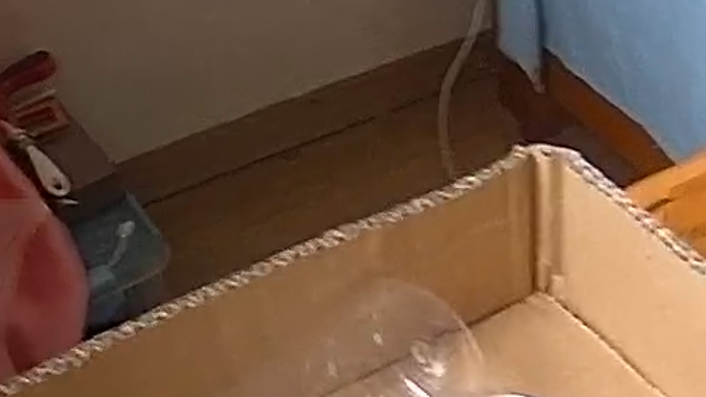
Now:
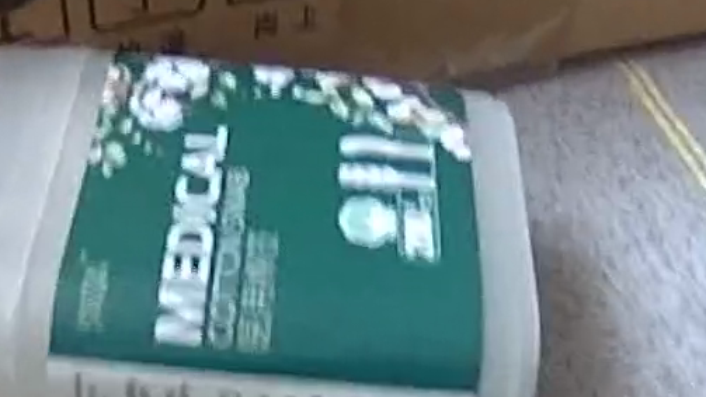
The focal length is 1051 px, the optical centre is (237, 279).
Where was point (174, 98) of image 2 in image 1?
out of view
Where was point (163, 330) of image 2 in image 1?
out of view
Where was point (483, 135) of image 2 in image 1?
out of view
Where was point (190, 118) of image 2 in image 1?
out of view
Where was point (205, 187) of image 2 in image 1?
out of view
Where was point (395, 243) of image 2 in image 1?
out of view
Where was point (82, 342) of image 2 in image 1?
out of view
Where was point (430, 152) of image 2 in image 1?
out of view
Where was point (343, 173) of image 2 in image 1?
out of view
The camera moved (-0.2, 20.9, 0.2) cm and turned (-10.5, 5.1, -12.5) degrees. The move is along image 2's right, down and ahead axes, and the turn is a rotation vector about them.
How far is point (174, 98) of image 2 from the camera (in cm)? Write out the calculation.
Match in image 1: out of view, so can't triangulate
Depth by eye ≈ 15.2 cm
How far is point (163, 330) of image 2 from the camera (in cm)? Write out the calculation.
Match in image 1: out of view, so can't triangulate
Depth by eye ≈ 12.9 cm
